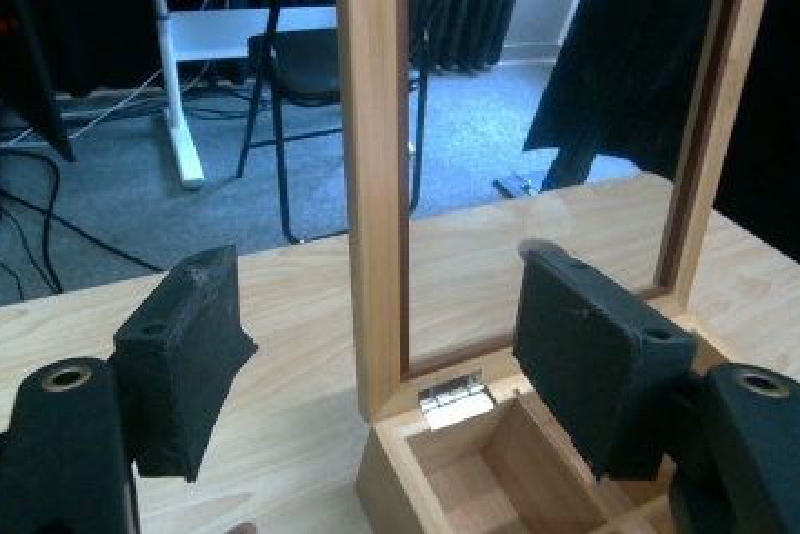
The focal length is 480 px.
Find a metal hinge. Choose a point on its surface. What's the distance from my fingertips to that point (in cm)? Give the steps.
Where the fingertips would meet: at (376, 299), depth ≈ 11.4 cm
Metal hinge: at (458, 399), depth ≈ 24.7 cm
Forward = object depth - fingertip depth = 24.7 - 11.4 = 13.3 cm
Right of the fingertips ≈ 5.3 cm
Down from the fingertips ≈ 6.0 cm
Straight-line distance = √(forward² + right² + down²) = √(13.3² + 5.3² + 6.0²) = 15.5 cm
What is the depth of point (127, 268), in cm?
122.0
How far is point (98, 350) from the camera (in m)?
0.334
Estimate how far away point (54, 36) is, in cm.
164.3
